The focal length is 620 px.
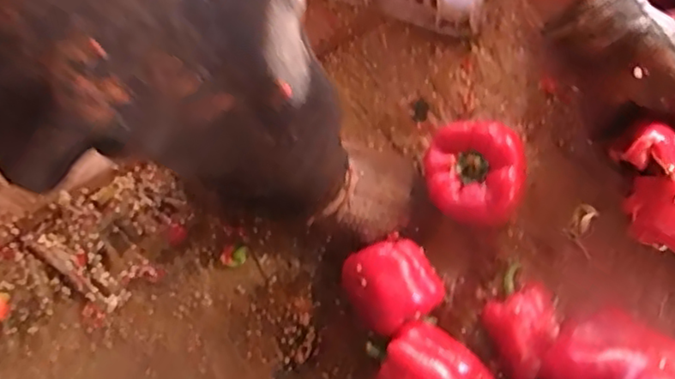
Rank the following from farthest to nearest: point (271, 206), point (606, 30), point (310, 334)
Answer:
point (310, 334), point (271, 206), point (606, 30)

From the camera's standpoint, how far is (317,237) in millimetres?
631

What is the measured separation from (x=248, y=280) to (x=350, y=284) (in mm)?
124

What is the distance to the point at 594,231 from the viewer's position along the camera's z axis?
59.1cm

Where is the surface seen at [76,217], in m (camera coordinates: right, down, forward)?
(-0.260, 0.026, 0.674)

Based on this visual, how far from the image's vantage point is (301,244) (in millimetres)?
638

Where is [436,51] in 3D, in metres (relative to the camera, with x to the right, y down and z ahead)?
(0.110, -0.153, 0.663)

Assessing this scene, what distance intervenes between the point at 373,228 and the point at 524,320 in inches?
6.39

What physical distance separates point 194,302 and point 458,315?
0.261 meters

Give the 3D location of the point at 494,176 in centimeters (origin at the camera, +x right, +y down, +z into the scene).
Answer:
(14.3, -1.2, 54.6)

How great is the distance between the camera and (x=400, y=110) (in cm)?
65.2

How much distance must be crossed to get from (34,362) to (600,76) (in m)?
0.599

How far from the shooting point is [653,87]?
0.320m

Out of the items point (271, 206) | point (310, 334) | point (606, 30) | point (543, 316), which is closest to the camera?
point (606, 30)

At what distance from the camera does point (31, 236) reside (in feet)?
2.215

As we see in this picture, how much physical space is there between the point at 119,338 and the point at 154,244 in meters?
0.094

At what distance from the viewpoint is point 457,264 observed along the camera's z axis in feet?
1.999

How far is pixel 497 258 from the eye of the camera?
0.604 metres

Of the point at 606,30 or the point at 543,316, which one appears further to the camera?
the point at 543,316

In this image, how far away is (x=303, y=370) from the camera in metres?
0.617

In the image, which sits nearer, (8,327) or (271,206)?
(271,206)
